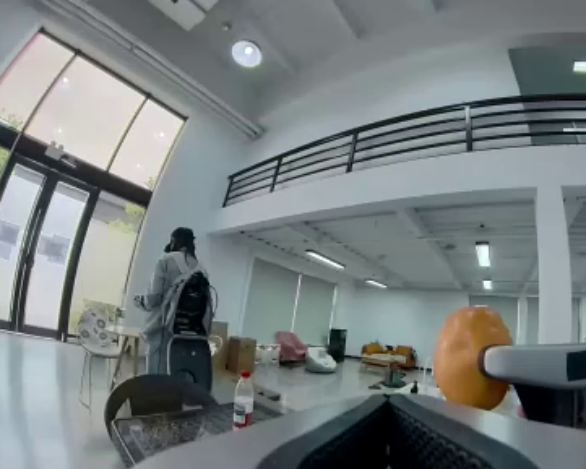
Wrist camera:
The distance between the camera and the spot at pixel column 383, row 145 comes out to 9 ft.
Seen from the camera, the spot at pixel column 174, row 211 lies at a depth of 15 ft.
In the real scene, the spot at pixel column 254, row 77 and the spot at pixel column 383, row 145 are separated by 12 ft, point to point.
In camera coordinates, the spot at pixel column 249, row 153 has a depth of 18 ft.
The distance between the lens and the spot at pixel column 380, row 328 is 20 ft.
